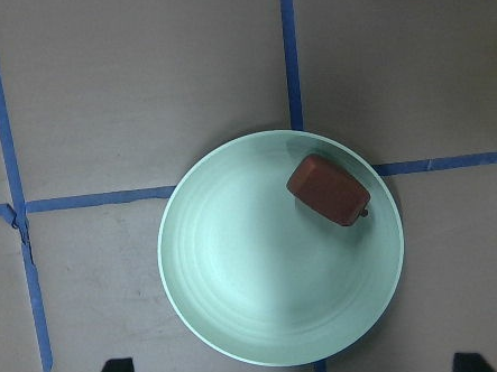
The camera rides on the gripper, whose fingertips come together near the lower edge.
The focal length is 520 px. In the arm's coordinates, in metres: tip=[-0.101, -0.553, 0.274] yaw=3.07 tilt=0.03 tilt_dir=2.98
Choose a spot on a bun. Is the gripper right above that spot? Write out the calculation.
Bun: at (328, 191)
Going straight down, the gripper lands at: (258, 215)
Offset right in the picture ≈ 0.051 m
Offset up in the picture ≈ 0.025 m
Picture right, in the arm's axes = (cos(yaw), sin(yaw)) = (cos(3.07), sin(3.07)) = (-0.997, 0.072)
Picture up, in the arm's axes = (-sin(yaw), cos(yaw)) = (-0.072, -0.997)
Move = offset right × picture right + offset up × picture up = 0.051 × (-0.997, 0.072) + 0.025 × (-0.072, -0.997) = (-0.053, -0.021) m
New position = tip + move = (-0.101, -0.553) + (-0.053, -0.021) = (-0.154, -0.574) m
Distance to move = √((-0.053)² + (-0.021)²) = 0.057 m
Lined up (within 0.02 m)? 0.057 ≥ 0.02, so no
